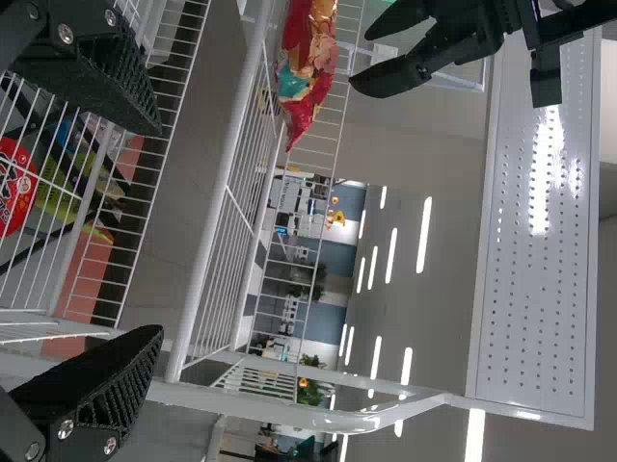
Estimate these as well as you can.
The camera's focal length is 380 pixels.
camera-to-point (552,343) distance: 56.5 centimetres.
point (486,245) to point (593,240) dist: 18.0 centimetres.
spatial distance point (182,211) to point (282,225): 386.2 centimetres.
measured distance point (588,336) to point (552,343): 5.8 centimetres.
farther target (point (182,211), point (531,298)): Point (182,211).
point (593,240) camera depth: 60.3 centimetres.
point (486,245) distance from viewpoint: 58.9 centimetres.
